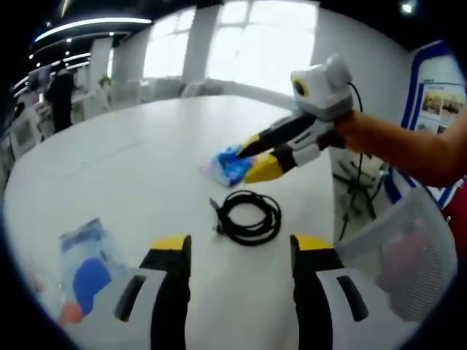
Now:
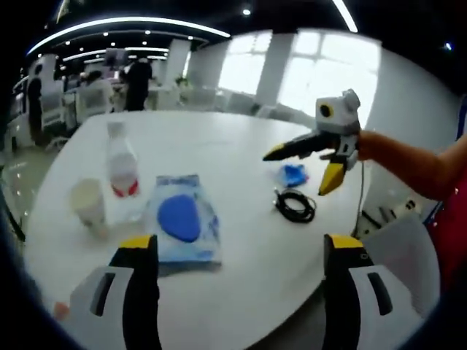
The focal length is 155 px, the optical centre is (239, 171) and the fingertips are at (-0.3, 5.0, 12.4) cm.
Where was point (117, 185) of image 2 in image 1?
out of view
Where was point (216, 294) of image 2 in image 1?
out of view
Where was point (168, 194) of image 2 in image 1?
[74, 262]
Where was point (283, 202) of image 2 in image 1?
[227, 218]
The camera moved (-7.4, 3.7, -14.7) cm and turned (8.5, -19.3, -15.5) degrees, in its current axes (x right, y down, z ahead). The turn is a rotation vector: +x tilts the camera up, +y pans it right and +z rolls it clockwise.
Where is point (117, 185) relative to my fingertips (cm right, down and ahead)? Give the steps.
Same point in image 1: out of view, so can't triangulate
Depth by eye ≈ 17.2 cm
Right of the camera ≈ -17.6 cm
Down from the camera ≈ 2.1 cm
Offset = (right, down, depth) - fingertips = (-17.6, 2.1, 17.2) - (-0.3, 5.0, 12.4) = (-17.3, -2.9, 4.8) cm
Would the fingertips close on that exact spot? no
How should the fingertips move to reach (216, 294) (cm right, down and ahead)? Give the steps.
Same point in image 1: out of view, so can't triangulate
Depth by eye ≈ 16.2 cm
Right of the camera ≈ -3.2 cm
Down from the camera ≈ 17.2 cm
Offset = (right, down, depth) - fingertips = (-3.2, 17.2, 16.2) - (-0.3, 5.0, 12.4) = (-2.9, 12.2, 3.8) cm
Would the fingertips close on that exact spot? no
